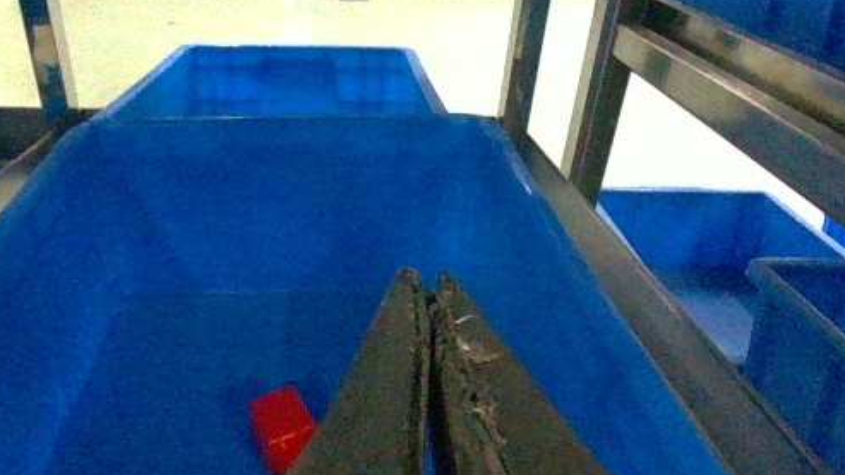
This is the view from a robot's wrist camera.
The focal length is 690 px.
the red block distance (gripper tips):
366 mm.
